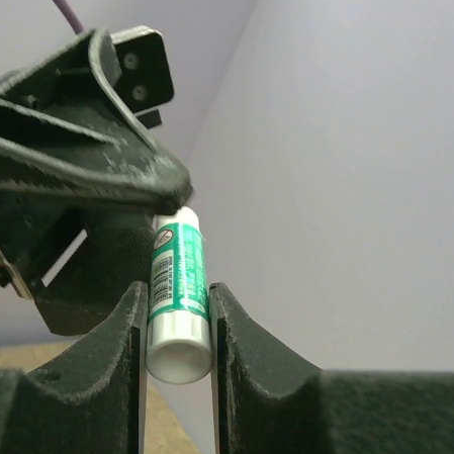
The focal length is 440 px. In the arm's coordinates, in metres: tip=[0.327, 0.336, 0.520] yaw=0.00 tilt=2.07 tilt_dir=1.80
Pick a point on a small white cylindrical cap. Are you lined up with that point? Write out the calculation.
Small white cylindrical cap: pixel (178, 329)
Spot straight below the gripper: (179, 322)
Error right in the picture: about -0.004 m
Error up in the picture: about -0.024 m
Picture right, in the arm's axes = (cos(yaw), sin(yaw)) = (cos(0.00), sin(0.00)) = (1.000, 0.000)
Picture up, in the arm's axes = (-sin(yaw), cos(yaw)) = (0.000, 1.000)
Move = error right * picture right + error up * picture up = -0.004 * (1.000, 0.000) + (-0.024) * (0.000, 1.000) = (-0.004, -0.024) m
Target = tip + move = (0.327, 0.336) + (-0.004, -0.024) = (0.323, 0.312) m
Length of the move = sqrt((-0.004)^2 + (-0.024)^2) = 0.024 m
Lined up (within 0.02 m)? 0.024 >= 0.02, so no
